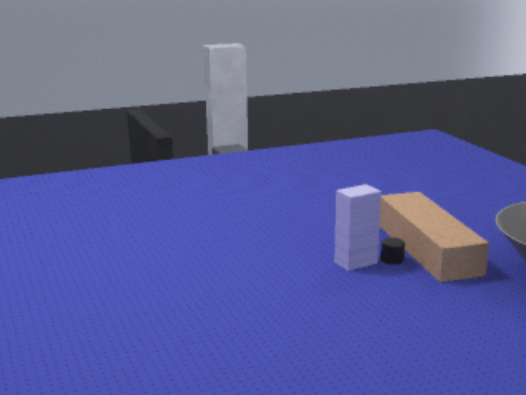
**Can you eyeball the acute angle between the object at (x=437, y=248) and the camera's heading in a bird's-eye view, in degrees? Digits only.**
14

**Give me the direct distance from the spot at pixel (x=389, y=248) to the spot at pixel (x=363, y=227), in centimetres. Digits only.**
4.2

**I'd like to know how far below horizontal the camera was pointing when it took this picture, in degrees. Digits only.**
19

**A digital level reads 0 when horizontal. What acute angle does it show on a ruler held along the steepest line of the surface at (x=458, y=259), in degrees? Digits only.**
90

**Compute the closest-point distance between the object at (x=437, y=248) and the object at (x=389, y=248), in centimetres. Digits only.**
1.2

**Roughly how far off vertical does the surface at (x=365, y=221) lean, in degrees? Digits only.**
0

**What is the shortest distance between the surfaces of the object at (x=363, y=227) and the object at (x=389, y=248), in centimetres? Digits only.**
0.7

